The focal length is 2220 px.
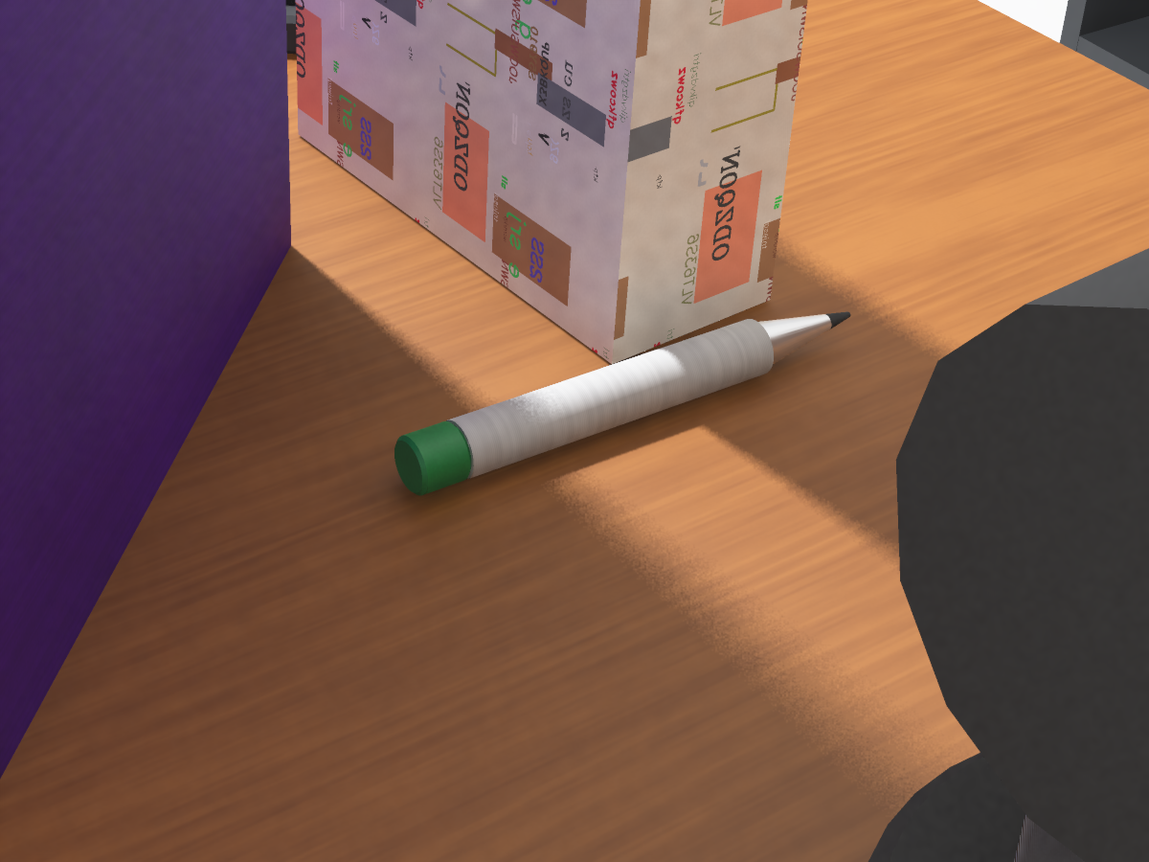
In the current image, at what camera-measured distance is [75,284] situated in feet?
1.536

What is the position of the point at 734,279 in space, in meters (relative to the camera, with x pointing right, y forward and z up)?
(0.045, 0.620, 0.042)

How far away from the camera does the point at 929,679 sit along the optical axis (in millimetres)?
508

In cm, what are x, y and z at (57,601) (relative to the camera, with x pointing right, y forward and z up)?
(-11.3, 48.7, -3.7)

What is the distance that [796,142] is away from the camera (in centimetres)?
71.5

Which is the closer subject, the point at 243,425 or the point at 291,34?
the point at 243,425

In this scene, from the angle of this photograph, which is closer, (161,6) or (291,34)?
(161,6)

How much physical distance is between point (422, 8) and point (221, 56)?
3.40 inches

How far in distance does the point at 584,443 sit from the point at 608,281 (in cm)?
4.7

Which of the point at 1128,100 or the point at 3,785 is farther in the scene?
the point at 1128,100

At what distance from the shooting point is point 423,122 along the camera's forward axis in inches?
25.15

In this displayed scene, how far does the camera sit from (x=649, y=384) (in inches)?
22.68

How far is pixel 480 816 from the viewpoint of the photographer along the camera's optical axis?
0.465 metres

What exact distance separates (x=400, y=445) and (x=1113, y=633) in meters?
0.263

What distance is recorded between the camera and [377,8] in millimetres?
638

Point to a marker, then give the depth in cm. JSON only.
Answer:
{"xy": [598, 400], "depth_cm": 56.8}

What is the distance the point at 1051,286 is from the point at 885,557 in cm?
14.5

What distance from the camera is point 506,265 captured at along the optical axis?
0.630 metres
